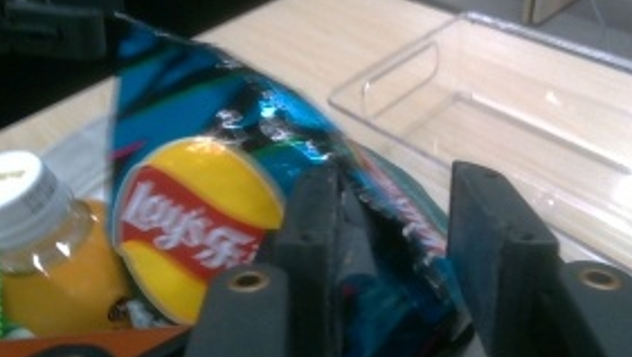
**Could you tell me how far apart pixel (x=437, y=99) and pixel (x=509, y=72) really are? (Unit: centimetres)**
7.9 cm.

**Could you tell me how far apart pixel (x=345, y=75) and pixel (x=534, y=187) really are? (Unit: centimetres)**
21.7 cm.

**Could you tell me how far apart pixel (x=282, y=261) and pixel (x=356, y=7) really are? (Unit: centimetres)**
55.3 cm.

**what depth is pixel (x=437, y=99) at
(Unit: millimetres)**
429 mm.

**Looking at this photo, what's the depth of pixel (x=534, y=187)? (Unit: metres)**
0.342 m.

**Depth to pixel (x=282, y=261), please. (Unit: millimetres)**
73 mm.

